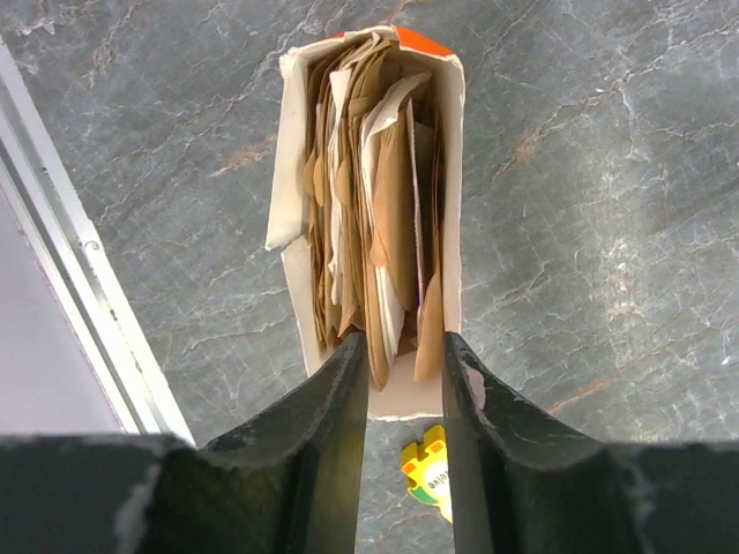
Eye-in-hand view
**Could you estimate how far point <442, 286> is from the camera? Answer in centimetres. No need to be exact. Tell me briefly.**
The camera sees point <442, 286> at a depth of 19 centimetres.

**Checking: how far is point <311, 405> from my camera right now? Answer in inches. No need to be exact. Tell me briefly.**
Point <311, 405> has a depth from the camera of 4 inches.

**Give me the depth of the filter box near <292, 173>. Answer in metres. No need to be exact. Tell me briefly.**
In camera coordinates, the filter box near <292, 173> has a depth of 0.18 metres.

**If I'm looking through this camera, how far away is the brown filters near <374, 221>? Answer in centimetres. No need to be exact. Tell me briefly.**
Measured from the camera, the brown filters near <374, 221> is 18 centimetres away.

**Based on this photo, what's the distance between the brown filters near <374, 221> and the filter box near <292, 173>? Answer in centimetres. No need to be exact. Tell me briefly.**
The distance from the brown filters near <374, 221> to the filter box near <292, 173> is 3 centimetres.

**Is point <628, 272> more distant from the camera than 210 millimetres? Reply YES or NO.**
YES

